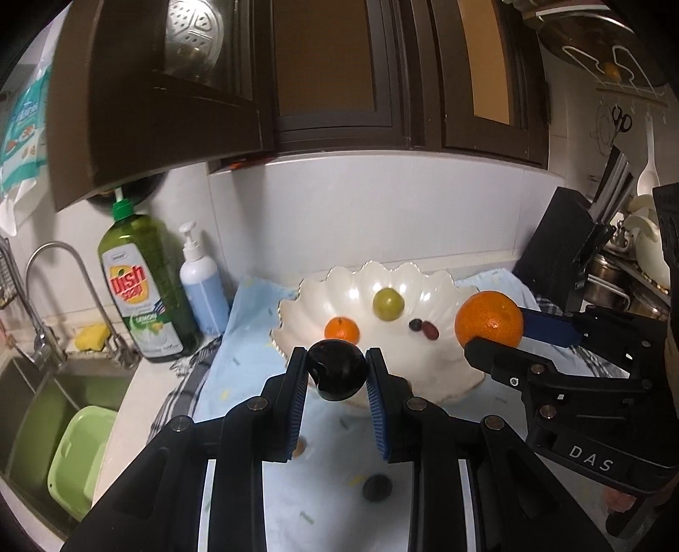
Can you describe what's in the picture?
It shows a kitchen counter with a sink and soap bottles on the left, dark cabinets above, and black gripper jaws holding a dark round object in front of a dish with some fruit in it, while another gripper holds an orange on the right.
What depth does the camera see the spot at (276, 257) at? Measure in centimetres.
41.6 cm
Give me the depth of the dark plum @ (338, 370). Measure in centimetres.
10.7 cm
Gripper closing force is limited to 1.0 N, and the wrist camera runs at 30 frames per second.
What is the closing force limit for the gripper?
The gripper's closing force limit is 1.0 N.
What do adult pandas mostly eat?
Bamboo
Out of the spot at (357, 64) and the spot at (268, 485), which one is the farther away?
the spot at (357, 64)
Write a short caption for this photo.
Black grippers hold pieces of fruit near a bowl on a kitchen counter.
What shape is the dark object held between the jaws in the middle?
Round, like a ball
